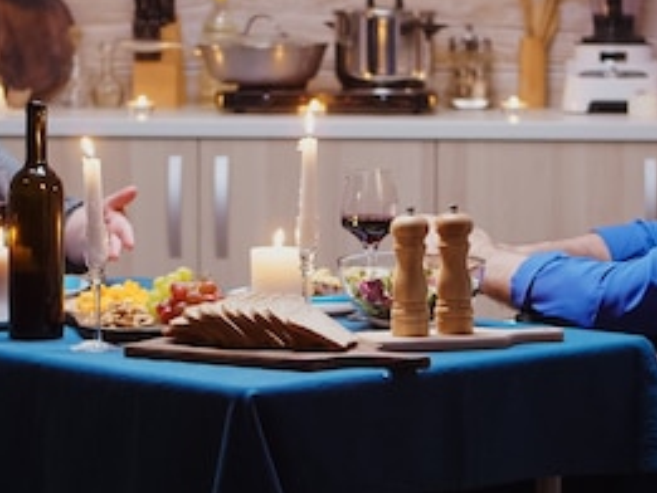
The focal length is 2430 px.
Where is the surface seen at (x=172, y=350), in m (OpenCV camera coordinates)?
(-0.17, 0.11, 2.64)

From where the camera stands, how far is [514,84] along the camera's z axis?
18.7ft

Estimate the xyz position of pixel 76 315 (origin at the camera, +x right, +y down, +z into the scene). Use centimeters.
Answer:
(-30, 8, 293)

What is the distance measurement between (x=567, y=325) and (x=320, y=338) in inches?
25.0

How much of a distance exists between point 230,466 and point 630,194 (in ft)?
9.58

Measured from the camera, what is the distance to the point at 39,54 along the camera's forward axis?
5.72 meters

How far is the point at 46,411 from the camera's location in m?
2.68

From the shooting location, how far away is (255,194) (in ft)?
17.3

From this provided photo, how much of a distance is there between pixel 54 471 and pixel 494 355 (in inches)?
19.7

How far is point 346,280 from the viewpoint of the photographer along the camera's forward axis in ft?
9.52

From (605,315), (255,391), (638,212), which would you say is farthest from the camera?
(638,212)

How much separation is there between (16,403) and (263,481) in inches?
16.1

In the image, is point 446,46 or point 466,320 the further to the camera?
point 446,46

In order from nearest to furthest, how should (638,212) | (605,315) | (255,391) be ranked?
1. (255,391)
2. (605,315)
3. (638,212)

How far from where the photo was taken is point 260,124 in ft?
17.2

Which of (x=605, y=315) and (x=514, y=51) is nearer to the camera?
(x=605, y=315)

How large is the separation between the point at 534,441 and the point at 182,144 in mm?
2645

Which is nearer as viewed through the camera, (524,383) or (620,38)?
(524,383)

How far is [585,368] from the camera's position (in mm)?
2745

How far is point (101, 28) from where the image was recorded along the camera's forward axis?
18.8 feet

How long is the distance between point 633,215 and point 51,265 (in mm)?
2571

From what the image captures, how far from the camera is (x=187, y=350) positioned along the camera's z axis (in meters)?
2.64

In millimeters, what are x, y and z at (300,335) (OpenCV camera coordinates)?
(-30, 96, 2621)
